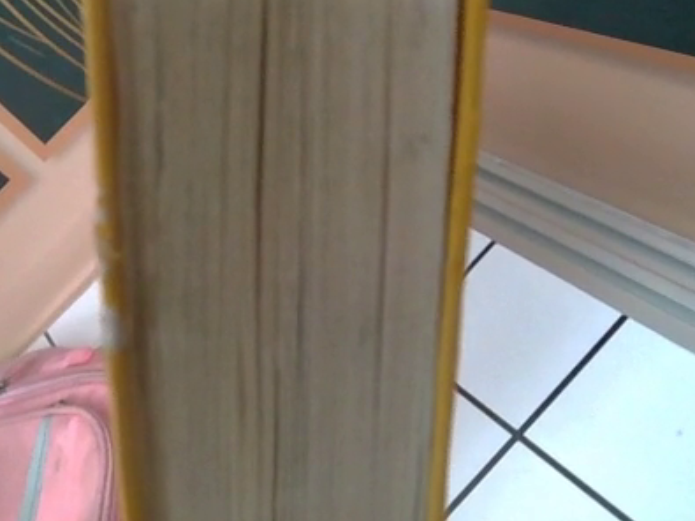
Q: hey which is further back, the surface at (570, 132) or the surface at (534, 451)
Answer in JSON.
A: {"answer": "surface at (570, 132)"}
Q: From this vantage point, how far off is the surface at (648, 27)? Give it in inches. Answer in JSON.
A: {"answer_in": 14.2}
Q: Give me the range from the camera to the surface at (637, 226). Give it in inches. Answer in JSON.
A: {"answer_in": 17.4}
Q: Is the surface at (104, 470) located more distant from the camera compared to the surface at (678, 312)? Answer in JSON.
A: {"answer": false}
